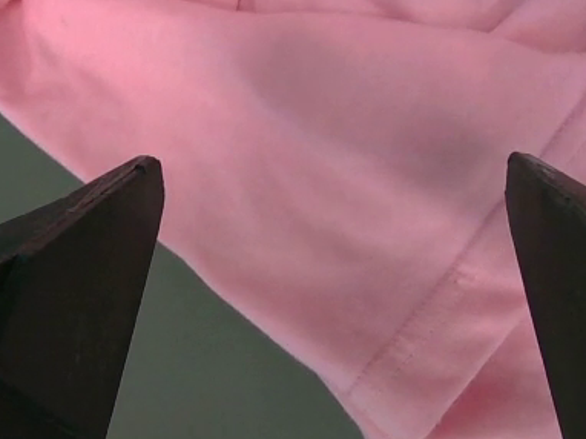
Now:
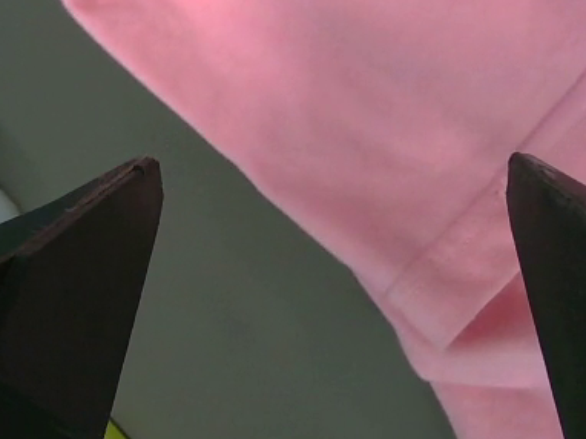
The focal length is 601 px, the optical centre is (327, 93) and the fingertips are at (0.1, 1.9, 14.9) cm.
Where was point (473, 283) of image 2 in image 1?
[438, 380]
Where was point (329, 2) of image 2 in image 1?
[272, 84]
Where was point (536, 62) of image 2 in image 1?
[489, 145]
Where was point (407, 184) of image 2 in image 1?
[363, 275]
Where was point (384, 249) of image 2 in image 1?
[343, 347]
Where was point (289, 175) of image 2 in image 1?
[238, 268]
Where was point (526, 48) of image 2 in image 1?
[479, 132]
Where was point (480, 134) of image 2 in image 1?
[437, 219]
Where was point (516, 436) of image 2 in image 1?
out of view
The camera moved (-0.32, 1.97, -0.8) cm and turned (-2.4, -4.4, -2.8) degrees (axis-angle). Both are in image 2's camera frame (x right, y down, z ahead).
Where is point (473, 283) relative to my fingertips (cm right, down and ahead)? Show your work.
In image 1: (438, 380)
Lens distortion: small
Corrected for the turn = (438, 380) rotated by (2.4, 4.4, 2.8) degrees = (470, 360)
Disparity in y = 360 - 283 = 77 px
Pixels from centre = 360 - 93 = 267 px
Depth = (focal length · move down - pixels from centre · move ahead) / disparity = (601 · 1.97 - 267 · (-0.8)) / 77 = (1183.97 - (-213.6)) / 77 = 1397.57 / 77 = 18.2 cm
Right of the camera = (x - centre x) · depth / focal length = (473 - 327) · 18.2 / 601 = 4.4 cm
Down from the camera = (y - centre y) · depth / focal length = (283 - 93) · 18.2 / 601 = 5.8 cm
Offset = (right, down, depth) - fingertips = (4.4, 5.8, 18.2) - (0.1, 1.9, 14.9) = (4.3, 3.9, 3.3) cm
Would closing now pinch that exact spot? no
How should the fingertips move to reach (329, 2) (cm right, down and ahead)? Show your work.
In image 1: (272, 84)
Lens distortion: small
Corrected for the turn = (272, 84) rotated by (2.4, 4.4, 2.8) degrees = (319, 57)
Disparity in y = 57 - 2 = 55 px
Pixels from centre = 57 - 93 = -36 px
Depth = (focal length · move down - pixels from centre · move ahead) / disparity = (601 · 1.97 - (-36) · (-0.8)) / 55 = (1183.97 - 28.8) / 55 = 1155.17 / 55 = 21.0 cm
Right of the camera = (x - centre x) · depth / focal length = (329 - 327) · 21.0 / 601 = 0.1 cm
Down from the camera = (y - centre y) · depth / focal length = (2 - 93) · 21.0 / 601 = -3.2 cm
Offset = (right, down, depth) - fingertips = (0.1, -3.2, 21.0) - (0.1, 1.9, 14.9) = (0.0, -5.1, 6.1) cm
Would closing now pinch that exact spot? no
